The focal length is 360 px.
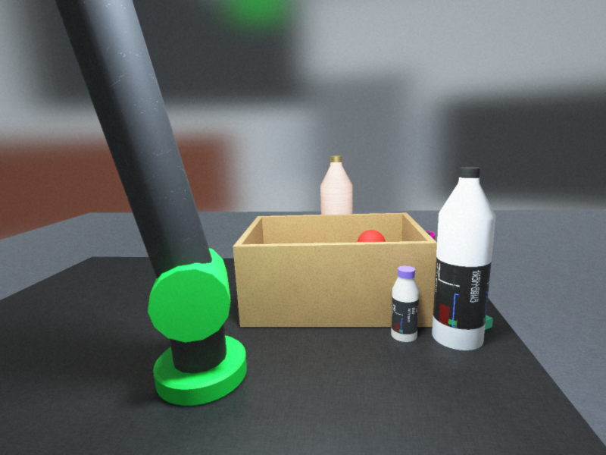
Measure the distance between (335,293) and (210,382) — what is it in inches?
11.12

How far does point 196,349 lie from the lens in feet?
1.752

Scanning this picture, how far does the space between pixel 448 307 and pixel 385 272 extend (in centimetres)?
12.4

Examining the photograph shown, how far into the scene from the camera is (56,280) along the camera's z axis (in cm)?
102.2

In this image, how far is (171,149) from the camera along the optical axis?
1.575ft

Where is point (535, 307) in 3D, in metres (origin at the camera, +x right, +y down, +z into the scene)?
(1.505, 0.516, 2.339)

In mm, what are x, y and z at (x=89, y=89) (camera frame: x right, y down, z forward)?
(-259, -168, 440)

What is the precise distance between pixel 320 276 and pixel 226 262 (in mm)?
502

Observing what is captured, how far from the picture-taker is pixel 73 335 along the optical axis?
0.729 m

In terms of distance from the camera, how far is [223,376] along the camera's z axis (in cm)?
53.4

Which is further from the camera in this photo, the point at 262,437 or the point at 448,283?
the point at 448,283

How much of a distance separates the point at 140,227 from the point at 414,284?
18.09 inches

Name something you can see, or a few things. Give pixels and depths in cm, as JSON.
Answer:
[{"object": "bottle", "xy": [463, 265], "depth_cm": 59.6}]

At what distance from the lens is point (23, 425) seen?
0.502 metres

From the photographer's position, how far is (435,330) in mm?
665

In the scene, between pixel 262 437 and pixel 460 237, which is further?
pixel 460 237

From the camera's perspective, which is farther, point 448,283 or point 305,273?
point 305,273

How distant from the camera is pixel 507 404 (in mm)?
505
